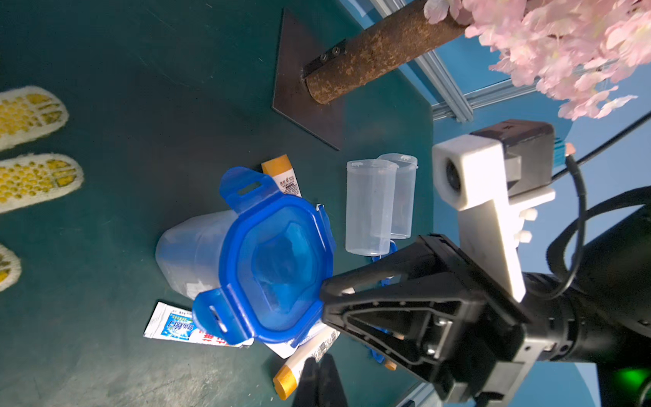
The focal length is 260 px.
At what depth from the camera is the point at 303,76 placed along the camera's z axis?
37.3 centimetres

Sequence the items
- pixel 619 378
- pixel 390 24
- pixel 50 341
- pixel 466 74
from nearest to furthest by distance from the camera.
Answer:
1. pixel 619 378
2. pixel 50 341
3. pixel 390 24
4. pixel 466 74

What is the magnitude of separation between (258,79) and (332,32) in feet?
0.63

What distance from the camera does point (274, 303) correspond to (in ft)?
0.50

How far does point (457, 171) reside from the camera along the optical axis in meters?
0.13

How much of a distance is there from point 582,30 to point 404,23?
0.14m

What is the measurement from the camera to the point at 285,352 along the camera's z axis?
0.31 meters

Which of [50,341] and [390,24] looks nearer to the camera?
[50,341]

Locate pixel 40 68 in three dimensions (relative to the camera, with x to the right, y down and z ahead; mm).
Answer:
(-203, -90, 183)

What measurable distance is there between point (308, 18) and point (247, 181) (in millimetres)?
347

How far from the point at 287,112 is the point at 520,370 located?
328 mm

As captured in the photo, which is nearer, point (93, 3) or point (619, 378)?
point (619, 378)

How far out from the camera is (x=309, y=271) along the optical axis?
0.17 metres

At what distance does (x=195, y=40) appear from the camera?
265mm

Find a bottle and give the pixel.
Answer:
(299, 361)

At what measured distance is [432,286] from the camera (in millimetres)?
155

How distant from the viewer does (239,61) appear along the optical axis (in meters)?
0.30

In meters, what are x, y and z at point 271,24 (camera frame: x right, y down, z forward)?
(-0.070, -0.216, 0.342)
